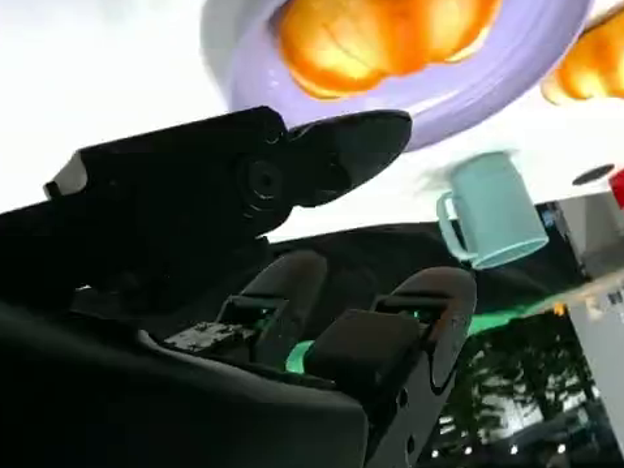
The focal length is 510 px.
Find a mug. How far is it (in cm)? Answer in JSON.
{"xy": [503, 231], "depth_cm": 46.2}
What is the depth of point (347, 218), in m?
0.538
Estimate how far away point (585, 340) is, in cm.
251.2
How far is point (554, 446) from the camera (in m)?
4.291
